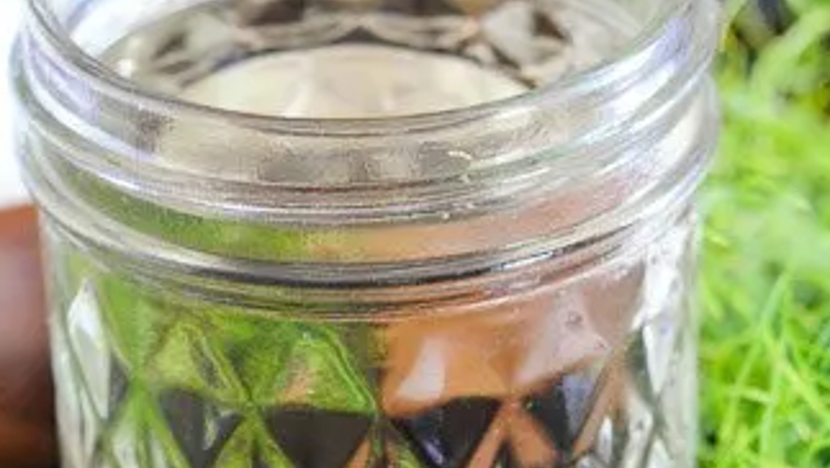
For the log: distance between the glass mason jar at column 371, row 335 and the jar rim at column 366, row 142, in millimetres? Answer in a sentence. Answer: The 3D distance between the glass mason jar at column 371, row 335 and the jar rim at column 366, row 142 comes to 22mm.
camera to the jar rim at column 366, row 142 distance pls
I need it in millimetres. Answer in a sentence. Answer: In camera coordinates, the jar rim at column 366, row 142 has a depth of 403mm.
What's the depth to the glass mason jar at column 371, row 335, in millimetres? Answer in a sentence. Answer: The distance between the camera and the glass mason jar at column 371, row 335 comes out to 415mm.
